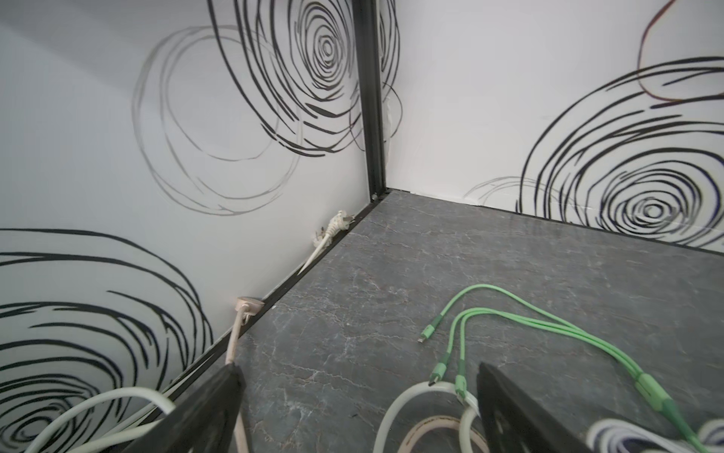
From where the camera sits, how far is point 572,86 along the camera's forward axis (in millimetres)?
350

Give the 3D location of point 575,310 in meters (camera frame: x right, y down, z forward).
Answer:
(0.229, 0.079, 0.267)

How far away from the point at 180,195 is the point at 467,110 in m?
0.441

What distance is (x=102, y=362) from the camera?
244 mm

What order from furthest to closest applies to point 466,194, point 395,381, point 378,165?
point 378,165, point 466,194, point 395,381

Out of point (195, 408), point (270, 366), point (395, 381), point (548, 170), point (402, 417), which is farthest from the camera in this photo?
point (548, 170)

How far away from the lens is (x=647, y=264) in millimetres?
304

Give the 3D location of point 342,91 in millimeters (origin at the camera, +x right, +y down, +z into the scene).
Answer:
(-30, -223, 437)

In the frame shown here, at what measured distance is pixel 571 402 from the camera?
7.99 inches

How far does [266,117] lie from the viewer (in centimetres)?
33.1

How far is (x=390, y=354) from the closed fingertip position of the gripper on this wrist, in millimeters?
172

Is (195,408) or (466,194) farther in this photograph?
(466,194)

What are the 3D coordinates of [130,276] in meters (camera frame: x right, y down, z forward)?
(-0.226, 0.043, 0.249)

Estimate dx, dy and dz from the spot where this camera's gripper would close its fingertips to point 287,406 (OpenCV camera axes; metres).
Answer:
(-0.063, 0.094, 0.129)

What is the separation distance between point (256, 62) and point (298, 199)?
7.02 inches

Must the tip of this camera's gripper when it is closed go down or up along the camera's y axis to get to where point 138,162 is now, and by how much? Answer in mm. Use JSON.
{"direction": "up", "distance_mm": 111}

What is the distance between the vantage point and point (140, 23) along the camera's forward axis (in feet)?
0.710

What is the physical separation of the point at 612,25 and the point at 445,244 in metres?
0.317

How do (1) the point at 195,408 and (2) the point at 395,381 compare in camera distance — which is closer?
(1) the point at 195,408

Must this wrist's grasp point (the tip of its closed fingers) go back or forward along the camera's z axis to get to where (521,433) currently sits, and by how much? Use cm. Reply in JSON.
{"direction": "back", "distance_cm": 2.6}

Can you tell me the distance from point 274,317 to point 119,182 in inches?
7.63

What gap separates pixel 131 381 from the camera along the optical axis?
10.51 inches

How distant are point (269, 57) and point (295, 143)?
103mm

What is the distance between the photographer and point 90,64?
0.198m

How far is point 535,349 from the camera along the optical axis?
0.785 feet

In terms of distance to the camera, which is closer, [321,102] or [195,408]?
[195,408]

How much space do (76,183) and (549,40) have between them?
547mm
